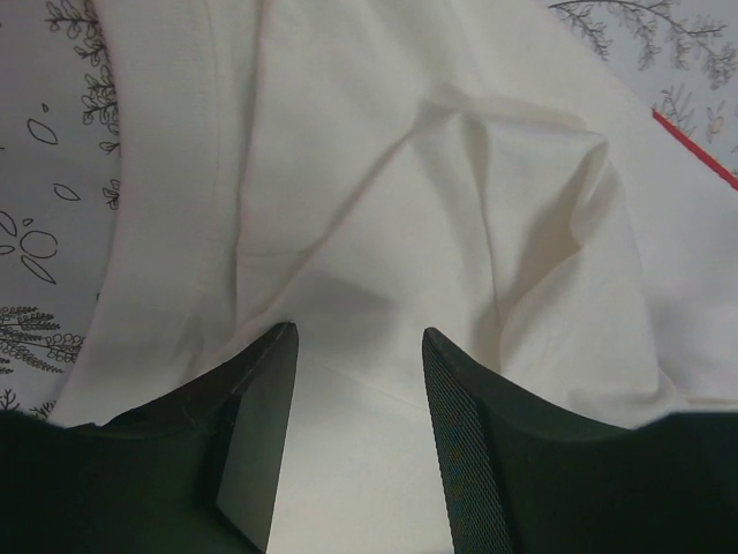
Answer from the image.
Assuming grippers parked at each side edge of the image and the closer one picks things up, will the left gripper pick up the red strip @ [708, 161]?
Answer:
No.
Where should a robot be, right or left of the red strip @ [708, 161], to push it away from the side edge of the picture it's nearest?
Answer:
Right.
